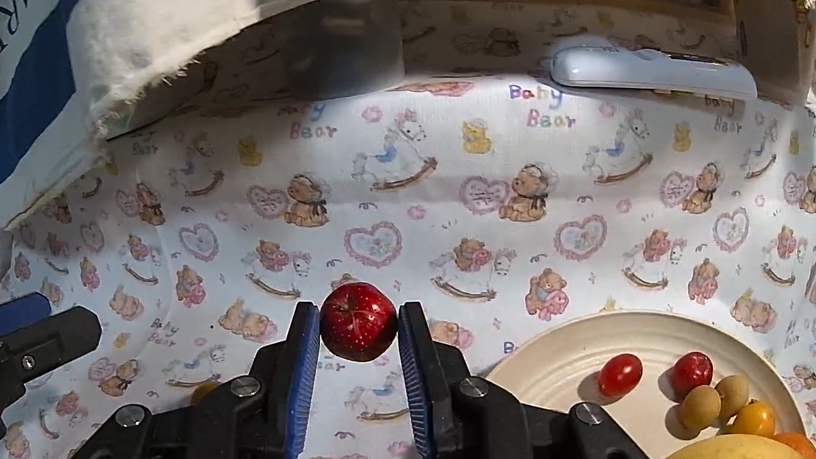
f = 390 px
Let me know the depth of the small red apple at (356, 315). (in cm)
~11.8 cm.
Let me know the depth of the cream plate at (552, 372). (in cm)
~17.1 cm.
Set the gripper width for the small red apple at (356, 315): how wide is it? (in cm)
~2.6 cm.
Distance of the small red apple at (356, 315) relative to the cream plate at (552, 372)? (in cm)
~12.5 cm.
